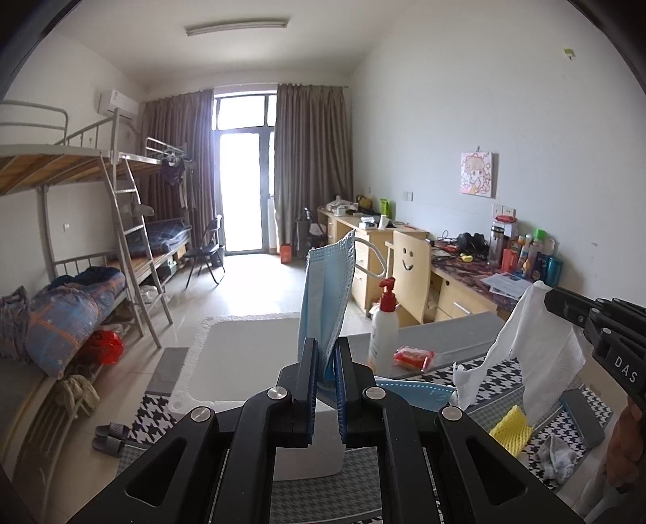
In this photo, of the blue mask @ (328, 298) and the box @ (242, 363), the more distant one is the box.
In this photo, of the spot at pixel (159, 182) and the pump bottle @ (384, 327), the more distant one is the spot at pixel (159, 182).
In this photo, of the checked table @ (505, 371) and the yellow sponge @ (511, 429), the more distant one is the checked table.
